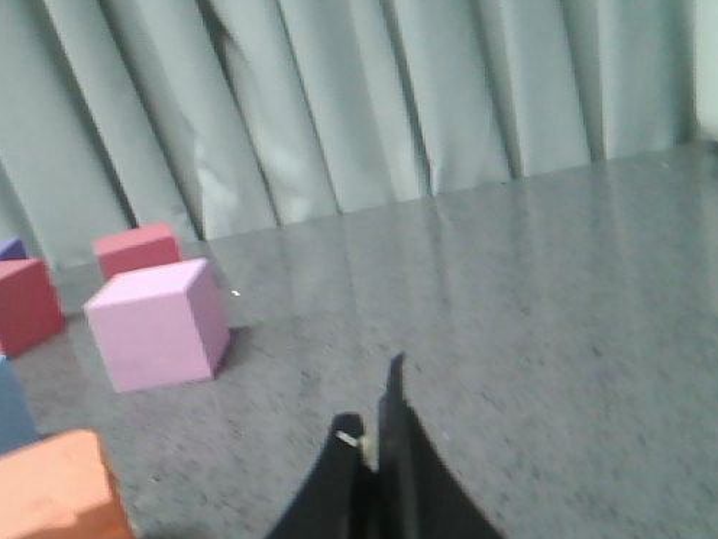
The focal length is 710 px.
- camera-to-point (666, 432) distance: 303 millimetres.
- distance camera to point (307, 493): 88 millimetres.
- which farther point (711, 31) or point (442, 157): Point (442, 157).
